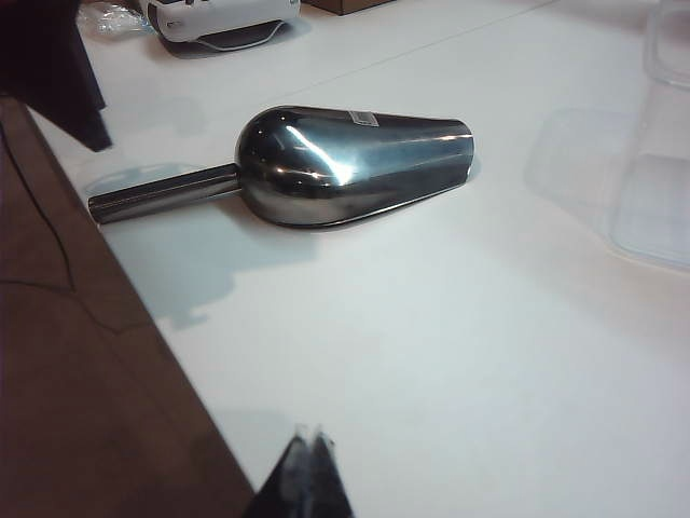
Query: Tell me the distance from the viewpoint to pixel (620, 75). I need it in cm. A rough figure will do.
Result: 47 centimeters.
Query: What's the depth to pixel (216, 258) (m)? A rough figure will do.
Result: 0.30 meters.
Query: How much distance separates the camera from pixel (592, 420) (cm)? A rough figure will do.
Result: 21 centimeters.
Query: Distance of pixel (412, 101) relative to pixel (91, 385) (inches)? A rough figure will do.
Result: 36 inches.
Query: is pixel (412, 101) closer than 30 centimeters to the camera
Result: No.
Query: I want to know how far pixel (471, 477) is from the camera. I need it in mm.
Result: 194 millimeters.
